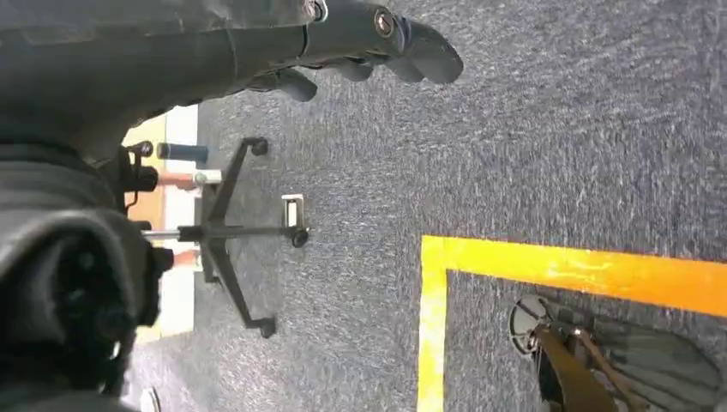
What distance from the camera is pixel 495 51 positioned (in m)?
0.674

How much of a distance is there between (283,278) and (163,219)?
91.4 centimetres

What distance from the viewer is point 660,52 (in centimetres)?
49.2

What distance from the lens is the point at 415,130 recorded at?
0.811 meters

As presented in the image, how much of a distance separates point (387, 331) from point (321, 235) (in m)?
0.340

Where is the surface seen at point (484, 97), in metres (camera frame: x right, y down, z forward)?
(0.217, -0.207, 0.689)

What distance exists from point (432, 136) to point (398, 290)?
34.6 centimetres

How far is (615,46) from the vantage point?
20.97 inches

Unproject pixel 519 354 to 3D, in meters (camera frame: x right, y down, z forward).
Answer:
(0.253, 0.249, 0.616)

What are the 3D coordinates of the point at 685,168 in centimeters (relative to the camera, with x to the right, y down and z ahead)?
(40.7, -5.0, 46.7)

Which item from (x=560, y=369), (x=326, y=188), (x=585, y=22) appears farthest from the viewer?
(x=326, y=188)

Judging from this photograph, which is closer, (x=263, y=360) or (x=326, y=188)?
(x=326, y=188)

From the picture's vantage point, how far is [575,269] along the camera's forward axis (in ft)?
1.830

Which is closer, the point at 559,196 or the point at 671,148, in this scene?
the point at 671,148

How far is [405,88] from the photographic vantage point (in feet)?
2.748

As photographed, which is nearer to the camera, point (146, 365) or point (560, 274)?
point (560, 274)

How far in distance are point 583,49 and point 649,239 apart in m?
0.302

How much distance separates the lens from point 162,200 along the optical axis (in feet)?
5.753

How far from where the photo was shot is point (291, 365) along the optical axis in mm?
1131

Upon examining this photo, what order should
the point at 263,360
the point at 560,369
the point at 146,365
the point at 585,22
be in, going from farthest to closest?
1. the point at 146,365
2. the point at 263,360
3. the point at 585,22
4. the point at 560,369

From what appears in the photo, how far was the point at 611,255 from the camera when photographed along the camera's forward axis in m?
0.523

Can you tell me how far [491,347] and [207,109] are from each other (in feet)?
5.495

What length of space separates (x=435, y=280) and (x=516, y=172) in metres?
0.268
